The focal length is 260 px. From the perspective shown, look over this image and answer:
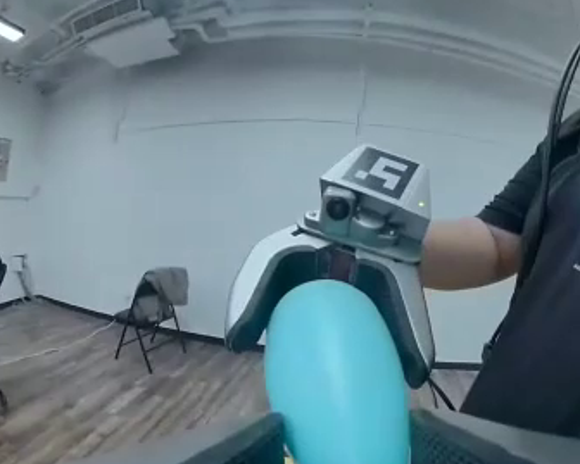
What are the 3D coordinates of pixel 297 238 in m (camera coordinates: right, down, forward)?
(0.006, 0.006, 0.218)

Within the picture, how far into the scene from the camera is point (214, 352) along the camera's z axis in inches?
98.04

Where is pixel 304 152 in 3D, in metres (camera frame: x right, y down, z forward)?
(0.124, -0.753, 2.470)

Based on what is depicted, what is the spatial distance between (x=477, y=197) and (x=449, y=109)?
0.905m

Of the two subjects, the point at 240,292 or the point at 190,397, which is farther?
the point at 190,397

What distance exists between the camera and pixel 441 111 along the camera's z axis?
7.105ft

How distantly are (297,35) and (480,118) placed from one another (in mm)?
1895

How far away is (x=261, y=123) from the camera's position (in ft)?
8.450

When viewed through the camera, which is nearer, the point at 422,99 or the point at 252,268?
the point at 252,268

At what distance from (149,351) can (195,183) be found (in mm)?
1759

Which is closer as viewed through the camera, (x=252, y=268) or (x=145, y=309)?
(x=252, y=268)

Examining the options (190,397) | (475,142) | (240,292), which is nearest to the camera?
(240,292)

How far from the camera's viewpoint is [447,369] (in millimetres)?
2080

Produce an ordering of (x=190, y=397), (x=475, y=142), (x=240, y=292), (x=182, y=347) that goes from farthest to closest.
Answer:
(x=182, y=347), (x=475, y=142), (x=190, y=397), (x=240, y=292)

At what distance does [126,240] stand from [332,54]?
9.791 feet

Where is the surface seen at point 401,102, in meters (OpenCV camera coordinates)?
(1.001, -1.276, 2.259)

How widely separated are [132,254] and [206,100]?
73.79 inches

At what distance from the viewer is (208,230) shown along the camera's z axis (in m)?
2.694

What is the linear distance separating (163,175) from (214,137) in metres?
0.709

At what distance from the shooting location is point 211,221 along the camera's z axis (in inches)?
105.73

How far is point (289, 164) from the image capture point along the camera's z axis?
2.503 meters

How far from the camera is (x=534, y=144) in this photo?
191.5 cm

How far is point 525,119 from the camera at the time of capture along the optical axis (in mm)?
1937
